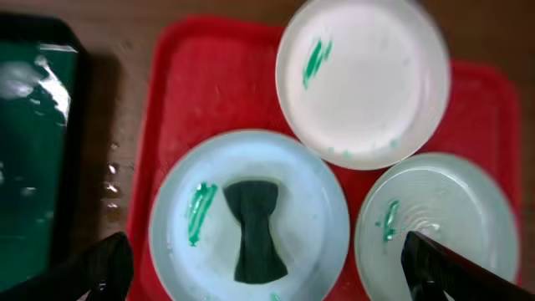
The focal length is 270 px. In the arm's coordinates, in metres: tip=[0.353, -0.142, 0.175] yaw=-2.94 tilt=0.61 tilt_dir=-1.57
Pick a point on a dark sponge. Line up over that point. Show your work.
Dark sponge: at (255, 230)
Where the gripper would land: (243, 211)
Error right in the image ≈ 0.011 m
Error up in the image ≈ -0.017 m
Image right, in the arm's axes = (cos(yaw), sin(yaw)) = (cos(-2.94), sin(-2.94)) = (-0.980, -0.200)
Image up, in the arm's axes = (-sin(yaw), cos(yaw)) = (0.200, -0.980)
Move = error right · image right + error up · image up = 0.011 · (-0.980, -0.200) + (-0.017) · (0.200, -0.980) = (-0.014, 0.014) m
Goal = tip + move = (0.353, -0.142) + (-0.014, 0.014) = (0.339, -0.128) m
Distance to move = √((-0.014)² + 0.014²) = 0.01980 m
Already lined up (within 0.02 m)? 0.01980 < 0.02, so yes
